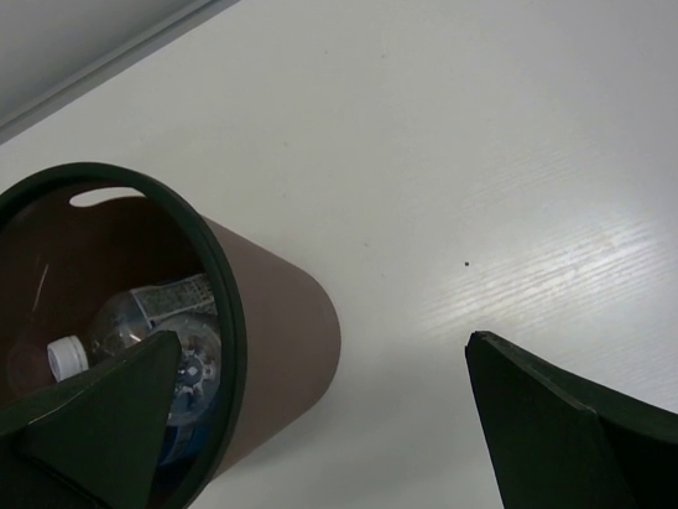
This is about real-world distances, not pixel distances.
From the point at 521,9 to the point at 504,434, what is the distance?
44.4cm

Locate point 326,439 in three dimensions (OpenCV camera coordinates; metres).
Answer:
(-0.012, 0.169, 0.440)

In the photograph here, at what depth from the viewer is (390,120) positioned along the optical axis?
0.468 m

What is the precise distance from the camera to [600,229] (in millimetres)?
404

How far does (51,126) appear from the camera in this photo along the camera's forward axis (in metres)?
0.585

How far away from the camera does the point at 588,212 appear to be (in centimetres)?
40.8

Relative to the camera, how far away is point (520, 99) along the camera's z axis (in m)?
0.438

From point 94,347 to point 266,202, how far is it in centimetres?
21.4

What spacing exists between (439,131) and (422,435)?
10.73 inches

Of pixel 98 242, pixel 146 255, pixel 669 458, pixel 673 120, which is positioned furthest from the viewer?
pixel 673 120

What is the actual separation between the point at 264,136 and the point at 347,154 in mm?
92

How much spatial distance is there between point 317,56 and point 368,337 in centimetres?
28.6

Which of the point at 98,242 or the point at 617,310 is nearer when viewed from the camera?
the point at 98,242

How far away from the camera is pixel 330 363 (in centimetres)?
43.5

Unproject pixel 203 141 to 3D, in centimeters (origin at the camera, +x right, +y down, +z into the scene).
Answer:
(-14.5, -12.0, 52.1)

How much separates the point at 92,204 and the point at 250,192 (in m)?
0.200

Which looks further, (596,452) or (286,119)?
(286,119)

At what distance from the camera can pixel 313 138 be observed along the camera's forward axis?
0.486 metres

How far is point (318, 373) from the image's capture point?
41.1cm

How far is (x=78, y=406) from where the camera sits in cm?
8.8

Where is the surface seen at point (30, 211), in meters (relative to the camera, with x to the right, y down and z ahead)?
(-0.185, -0.026, 0.286)

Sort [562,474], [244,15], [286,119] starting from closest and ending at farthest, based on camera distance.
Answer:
[562,474], [286,119], [244,15]
